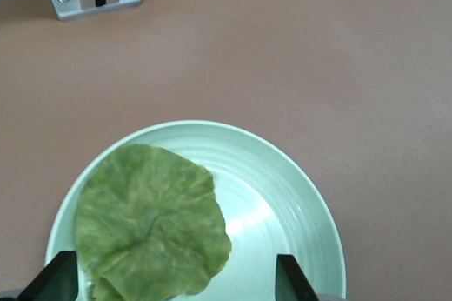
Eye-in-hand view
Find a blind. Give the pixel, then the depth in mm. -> not in view
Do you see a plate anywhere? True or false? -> true
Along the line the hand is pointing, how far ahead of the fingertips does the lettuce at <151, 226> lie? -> 71 millimetres
